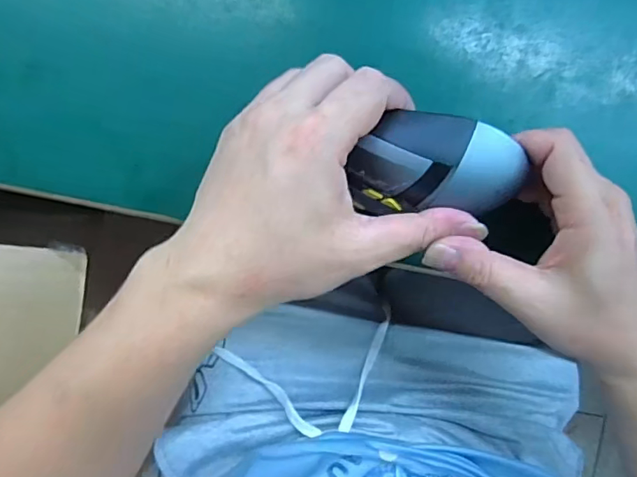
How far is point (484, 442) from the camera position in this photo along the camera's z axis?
0.414m

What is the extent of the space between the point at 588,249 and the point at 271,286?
0.494 feet

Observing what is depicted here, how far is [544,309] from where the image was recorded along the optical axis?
0.244 m

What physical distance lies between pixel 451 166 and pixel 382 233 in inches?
1.83

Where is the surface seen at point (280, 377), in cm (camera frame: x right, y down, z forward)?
(-3.1, 12.1, 45.4)

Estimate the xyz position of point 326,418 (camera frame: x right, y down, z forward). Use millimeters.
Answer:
(8, 146, 416)

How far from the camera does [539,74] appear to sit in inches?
12.04

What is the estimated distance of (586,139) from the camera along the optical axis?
1.002ft

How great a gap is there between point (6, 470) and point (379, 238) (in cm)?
19.7

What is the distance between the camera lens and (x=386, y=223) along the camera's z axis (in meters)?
0.247

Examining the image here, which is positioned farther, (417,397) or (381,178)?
(417,397)

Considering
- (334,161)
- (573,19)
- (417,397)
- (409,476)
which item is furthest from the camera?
(417,397)

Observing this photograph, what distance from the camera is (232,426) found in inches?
17.21

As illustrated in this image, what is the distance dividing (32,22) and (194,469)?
339mm

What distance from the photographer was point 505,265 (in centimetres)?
24.4

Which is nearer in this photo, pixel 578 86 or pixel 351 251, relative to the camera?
pixel 351 251

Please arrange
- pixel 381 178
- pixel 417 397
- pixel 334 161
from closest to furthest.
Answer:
pixel 334 161
pixel 381 178
pixel 417 397

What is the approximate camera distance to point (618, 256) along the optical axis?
0.228 m

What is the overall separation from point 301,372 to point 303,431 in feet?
0.196

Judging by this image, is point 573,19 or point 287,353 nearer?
point 573,19

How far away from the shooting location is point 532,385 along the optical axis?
1.423 ft

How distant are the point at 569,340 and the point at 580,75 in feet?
0.559

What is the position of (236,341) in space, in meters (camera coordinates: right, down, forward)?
(-0.070, 0.093, 0.473)
